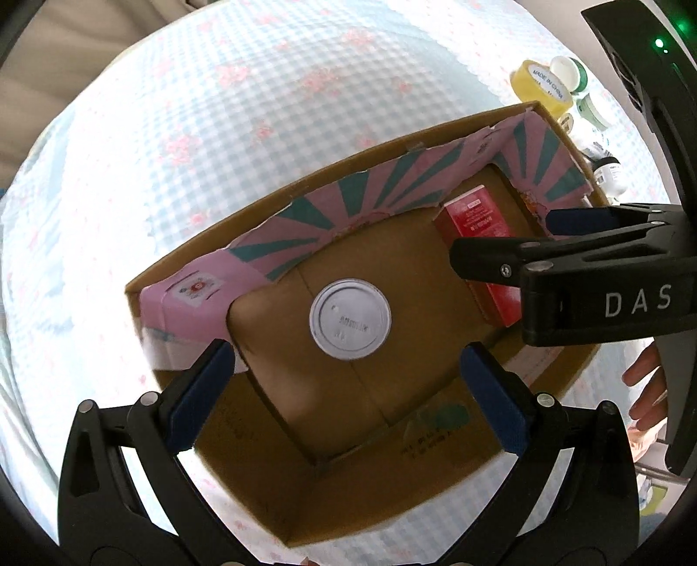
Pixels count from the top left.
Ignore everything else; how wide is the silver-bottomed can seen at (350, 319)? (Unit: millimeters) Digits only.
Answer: 48
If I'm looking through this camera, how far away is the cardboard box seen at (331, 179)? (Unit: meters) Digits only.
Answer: 0.143
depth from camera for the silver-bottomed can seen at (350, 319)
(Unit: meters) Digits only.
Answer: 0.154
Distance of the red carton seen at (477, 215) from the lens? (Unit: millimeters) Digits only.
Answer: 177
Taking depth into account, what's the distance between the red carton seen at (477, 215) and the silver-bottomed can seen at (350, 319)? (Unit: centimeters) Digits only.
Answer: 11.8
